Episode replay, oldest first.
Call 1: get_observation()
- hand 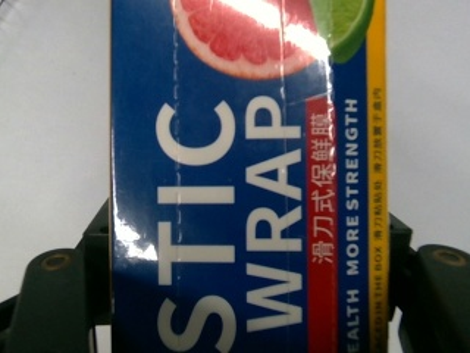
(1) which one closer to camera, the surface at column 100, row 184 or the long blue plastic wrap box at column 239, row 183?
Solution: long blue plastic wrap box at column 239, row 183
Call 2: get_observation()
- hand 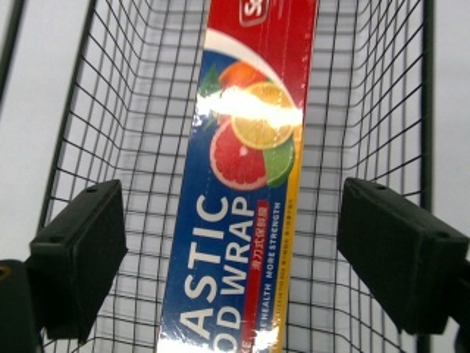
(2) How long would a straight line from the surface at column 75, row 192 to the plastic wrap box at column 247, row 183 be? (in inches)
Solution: 5.2
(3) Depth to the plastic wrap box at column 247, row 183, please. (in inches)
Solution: 5.5
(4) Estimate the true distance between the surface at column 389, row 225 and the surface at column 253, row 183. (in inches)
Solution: 2.7
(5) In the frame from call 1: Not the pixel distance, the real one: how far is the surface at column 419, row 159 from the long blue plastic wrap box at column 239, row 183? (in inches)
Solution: 6.6
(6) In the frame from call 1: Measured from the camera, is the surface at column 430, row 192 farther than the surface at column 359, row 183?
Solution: Yes
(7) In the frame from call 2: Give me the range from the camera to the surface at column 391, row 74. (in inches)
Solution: 8.1
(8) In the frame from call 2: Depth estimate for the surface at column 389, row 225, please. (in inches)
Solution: 3.0
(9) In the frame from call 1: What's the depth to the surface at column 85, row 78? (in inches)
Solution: 6.6
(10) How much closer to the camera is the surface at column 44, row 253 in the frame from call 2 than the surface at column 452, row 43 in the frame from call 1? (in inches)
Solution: 5.2
